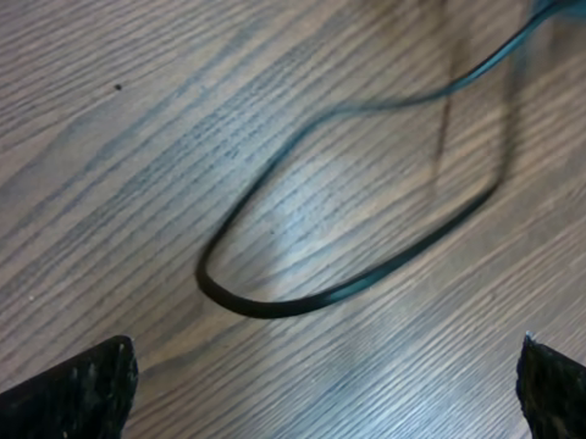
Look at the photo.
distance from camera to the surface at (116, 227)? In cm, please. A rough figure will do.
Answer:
21 cm
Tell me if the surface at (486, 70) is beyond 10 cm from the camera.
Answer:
yes
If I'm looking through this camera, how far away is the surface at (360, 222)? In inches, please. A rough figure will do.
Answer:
9 in
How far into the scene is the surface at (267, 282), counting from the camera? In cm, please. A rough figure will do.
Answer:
22 cm
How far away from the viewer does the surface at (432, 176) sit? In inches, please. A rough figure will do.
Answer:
9 in
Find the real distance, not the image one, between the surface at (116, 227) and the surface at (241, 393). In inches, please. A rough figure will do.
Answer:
4 in
